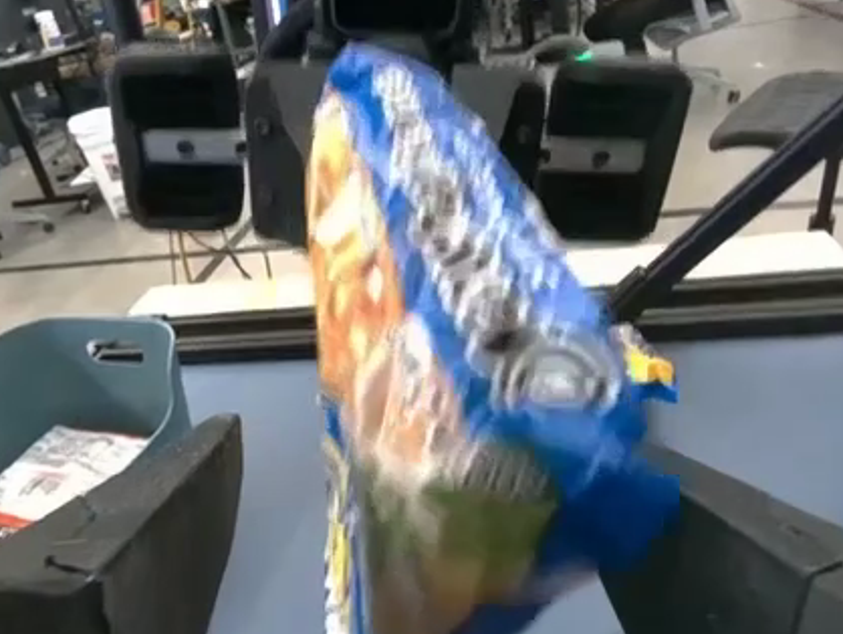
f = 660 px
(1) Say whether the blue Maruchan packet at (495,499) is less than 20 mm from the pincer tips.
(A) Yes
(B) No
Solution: B
